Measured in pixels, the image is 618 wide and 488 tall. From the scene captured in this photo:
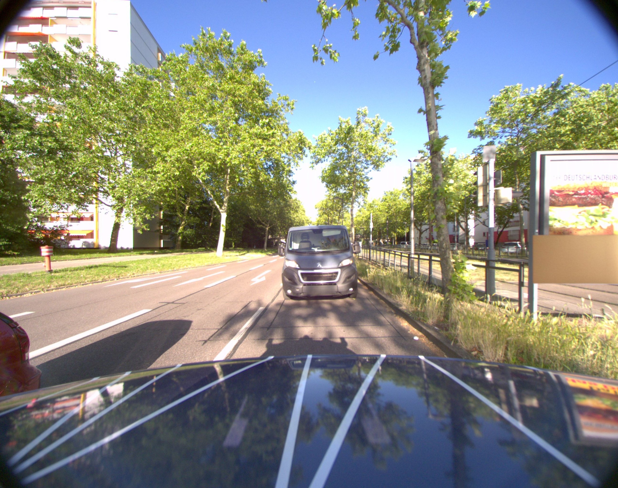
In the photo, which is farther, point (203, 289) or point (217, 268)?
point (217, 268)

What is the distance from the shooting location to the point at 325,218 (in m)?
53.4

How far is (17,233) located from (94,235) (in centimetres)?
2497

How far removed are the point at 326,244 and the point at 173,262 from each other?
46.3 ft

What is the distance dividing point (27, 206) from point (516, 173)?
37.5 m

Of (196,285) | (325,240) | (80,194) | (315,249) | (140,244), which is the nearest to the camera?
(325,240)

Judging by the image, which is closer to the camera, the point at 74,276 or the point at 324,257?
the point at 324,257

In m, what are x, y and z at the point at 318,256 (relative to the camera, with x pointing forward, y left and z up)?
(6.07, -0.23, -0.28)

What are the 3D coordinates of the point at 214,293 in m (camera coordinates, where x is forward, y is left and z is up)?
(8.02, 3.52, -1.73)

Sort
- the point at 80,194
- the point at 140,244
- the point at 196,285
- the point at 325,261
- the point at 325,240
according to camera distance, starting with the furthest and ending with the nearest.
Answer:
the point at 140,244 → the point at 80,194 → the point at 196,285 → the point at 325,240 → the point at 325,261

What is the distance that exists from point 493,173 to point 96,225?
47.6 meters

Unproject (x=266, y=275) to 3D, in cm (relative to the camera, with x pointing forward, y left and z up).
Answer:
(1218, 244, -163)

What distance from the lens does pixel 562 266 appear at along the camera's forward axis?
125 inches

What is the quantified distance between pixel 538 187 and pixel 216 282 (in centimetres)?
1074

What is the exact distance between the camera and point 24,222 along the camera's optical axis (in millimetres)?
14078

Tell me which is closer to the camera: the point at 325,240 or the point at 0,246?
the point at 325,240

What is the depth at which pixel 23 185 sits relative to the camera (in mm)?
14693

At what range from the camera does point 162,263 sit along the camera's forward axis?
615 inches

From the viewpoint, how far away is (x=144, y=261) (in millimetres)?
15437

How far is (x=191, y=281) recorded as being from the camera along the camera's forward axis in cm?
1072

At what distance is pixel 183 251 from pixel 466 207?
126 ft

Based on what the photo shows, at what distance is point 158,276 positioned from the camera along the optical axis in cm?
1262

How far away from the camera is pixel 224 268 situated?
16.2 m
